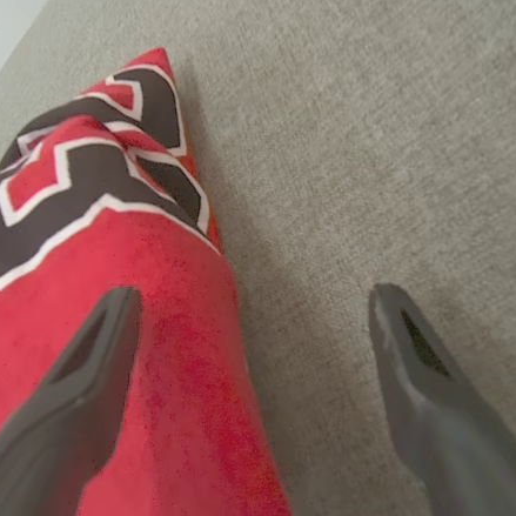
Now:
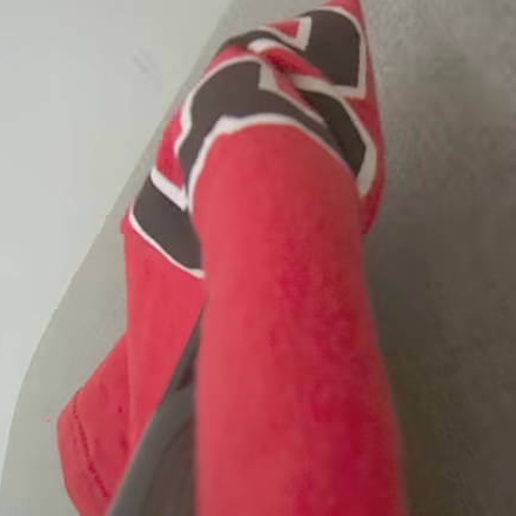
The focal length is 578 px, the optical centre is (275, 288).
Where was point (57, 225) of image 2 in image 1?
out of view
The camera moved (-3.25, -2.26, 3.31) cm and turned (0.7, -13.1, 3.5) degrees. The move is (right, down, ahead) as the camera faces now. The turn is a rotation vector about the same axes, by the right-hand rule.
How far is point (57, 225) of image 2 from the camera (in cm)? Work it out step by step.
Match in image 1: out of view, so can't triangulate
Estimated depth ≈ 67.1 cm
